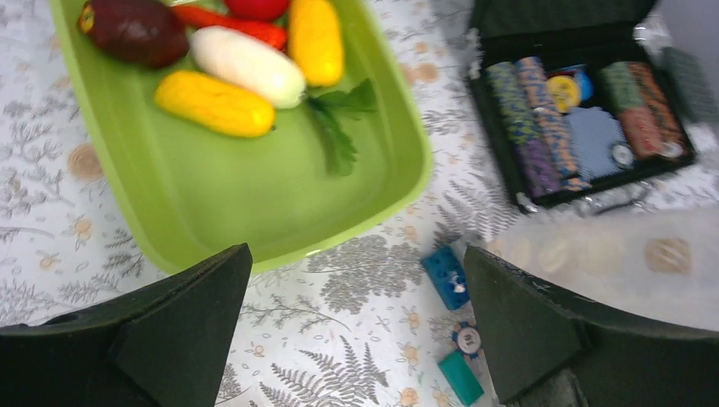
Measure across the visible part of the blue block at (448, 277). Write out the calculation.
Physical size ~ 6.3 cm
Opposite edges: (434, 252), (463, 303)
Size in the image = sqrt((463 - 434)**2 + (303 - 252)**2) = 59 px
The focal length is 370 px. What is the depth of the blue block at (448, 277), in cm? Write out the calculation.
Distance = focal length * physical size / size in the image = 370 * 6.3 / 59 = 39.5 cm
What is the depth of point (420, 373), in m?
0.38
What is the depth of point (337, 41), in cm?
39.6
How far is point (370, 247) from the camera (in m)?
0.40
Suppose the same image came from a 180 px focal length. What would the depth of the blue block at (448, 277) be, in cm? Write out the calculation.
Distance = focal length * physical size / size in the image = 180 * 6.3 / 59 = 19.2 cm
